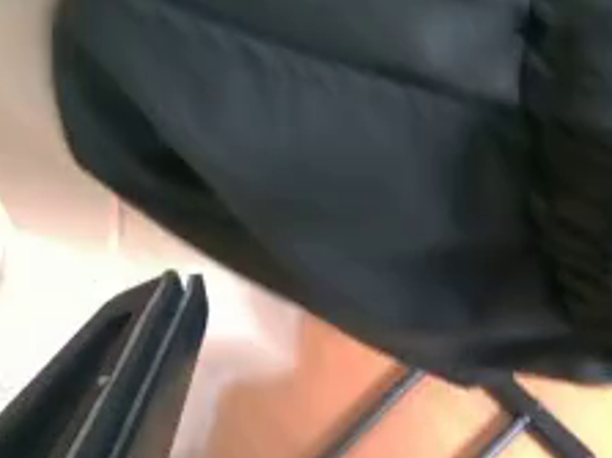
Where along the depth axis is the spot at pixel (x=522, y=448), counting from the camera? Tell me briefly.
Depth: 1.31 metres.
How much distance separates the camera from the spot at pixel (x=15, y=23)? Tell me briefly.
About 0.78 metres from the camera.
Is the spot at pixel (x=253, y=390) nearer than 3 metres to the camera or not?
Yes.
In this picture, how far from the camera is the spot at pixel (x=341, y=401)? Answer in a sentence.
The spot at pixel (x=341, y=401) sits about 1.42 metres away.
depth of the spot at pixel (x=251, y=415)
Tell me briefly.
Estimated at 1.46 metres.
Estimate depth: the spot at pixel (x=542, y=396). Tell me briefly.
About 1.32 metres.
